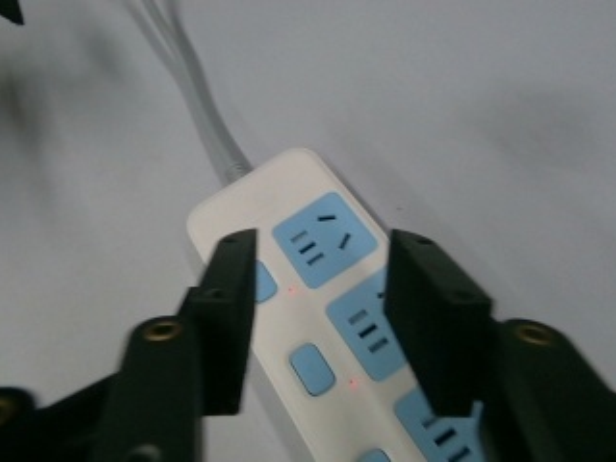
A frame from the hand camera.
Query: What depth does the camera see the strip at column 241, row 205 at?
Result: 19.1 centimetres
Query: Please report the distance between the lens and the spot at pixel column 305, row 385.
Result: 15.2 centimetres
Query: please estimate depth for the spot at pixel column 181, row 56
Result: 28.9 centimetres
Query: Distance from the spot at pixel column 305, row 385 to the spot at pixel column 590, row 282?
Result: 12.8 centimetres
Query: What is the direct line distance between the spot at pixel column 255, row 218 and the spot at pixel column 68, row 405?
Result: 13.0 centimetres
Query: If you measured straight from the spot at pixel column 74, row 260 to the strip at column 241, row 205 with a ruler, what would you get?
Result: 10.9 centimetres
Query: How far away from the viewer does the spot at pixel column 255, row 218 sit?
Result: 18.6 centimetres
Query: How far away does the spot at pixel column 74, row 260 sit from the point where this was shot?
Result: 22.5 centimetres
